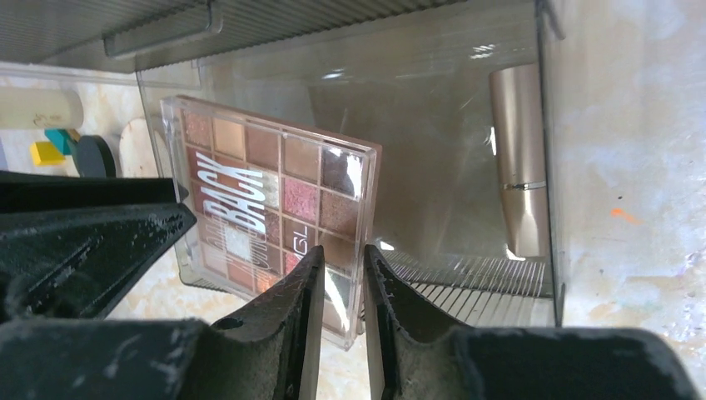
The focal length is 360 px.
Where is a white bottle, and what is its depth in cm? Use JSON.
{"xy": [35, 108], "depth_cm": 36.7}
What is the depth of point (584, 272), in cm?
16.2
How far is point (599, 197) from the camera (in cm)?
15.4
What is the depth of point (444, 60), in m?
0.177
